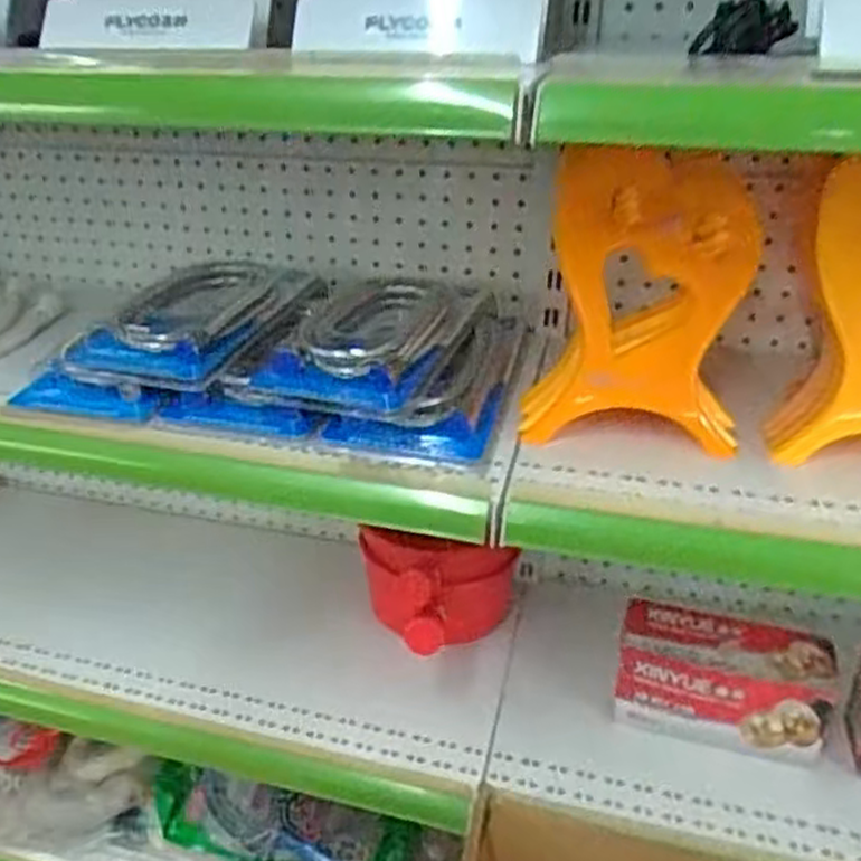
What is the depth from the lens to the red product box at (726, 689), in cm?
87.5
